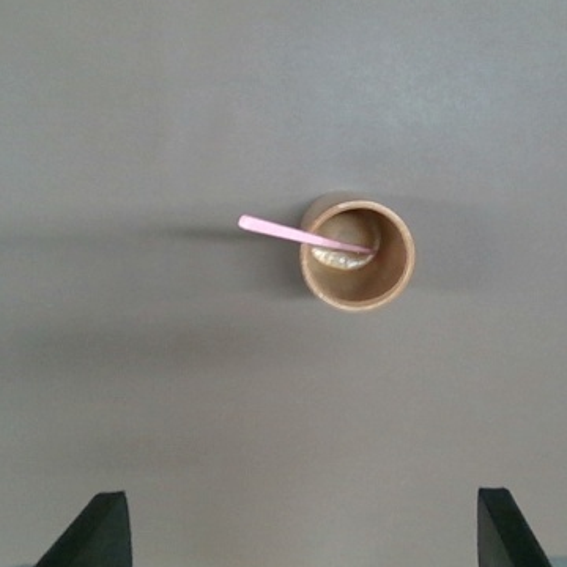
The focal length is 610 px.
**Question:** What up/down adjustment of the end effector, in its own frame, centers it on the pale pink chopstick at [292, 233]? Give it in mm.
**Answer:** The up/down offset of the pale pink chopstick at [292, 233] from the tool axis, in the end effector's frame, is 62 mm up.

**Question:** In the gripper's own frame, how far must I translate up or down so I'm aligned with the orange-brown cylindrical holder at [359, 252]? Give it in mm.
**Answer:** In the gripper's own frame, the vertical correction needed to align with the orange-brown cylindrical holder at [359, 252] is 40 mm up.

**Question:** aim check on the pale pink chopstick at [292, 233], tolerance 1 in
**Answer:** no

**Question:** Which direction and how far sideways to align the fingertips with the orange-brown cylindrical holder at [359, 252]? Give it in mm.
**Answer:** Close to 28 mm to the right.

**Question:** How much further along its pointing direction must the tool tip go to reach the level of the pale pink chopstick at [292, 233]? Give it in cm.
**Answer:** Close to 24.3 cm.

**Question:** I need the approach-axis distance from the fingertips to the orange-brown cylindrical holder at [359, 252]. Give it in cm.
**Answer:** The orange-brown cylindrical holder at [359, 252] is 37.1 cm ahead.

